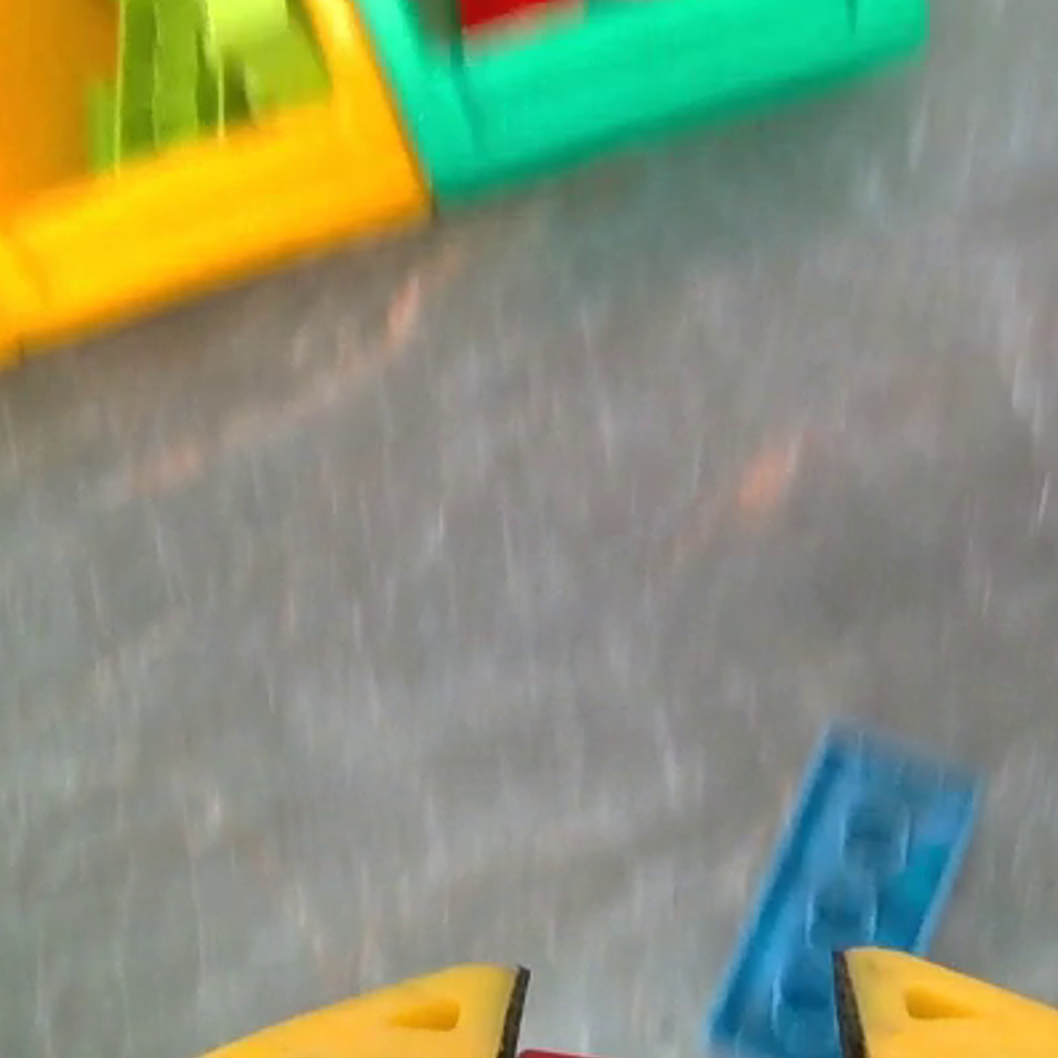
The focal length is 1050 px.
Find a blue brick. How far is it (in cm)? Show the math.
Location: (878, 832)
Opposite edges: (769, 882), (927, 945)
Apparent size = sqrt((927 - 769)^2 + (945 - 882)^2) = 170 px
Physical size: about 3.1 cm
Distance = focal length * physical size / apparent size = 1050 * 3.1 / 170 = 19.1 cm
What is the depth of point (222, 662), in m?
0.27
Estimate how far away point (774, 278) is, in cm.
25.6
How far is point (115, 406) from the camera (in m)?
0.29
